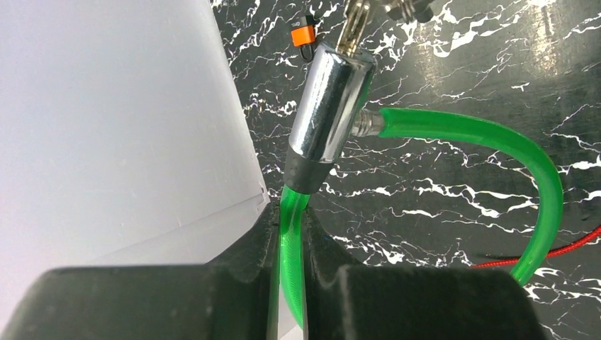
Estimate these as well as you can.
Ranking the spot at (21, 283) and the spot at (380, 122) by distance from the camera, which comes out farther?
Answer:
The spot at (21, 283) is the farther one.
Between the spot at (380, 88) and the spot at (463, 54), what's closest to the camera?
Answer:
That would be the spot at (463, 54).
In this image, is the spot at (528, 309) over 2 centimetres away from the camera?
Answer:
Yes.
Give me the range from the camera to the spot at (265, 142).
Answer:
Close to 73.0 centimetres.
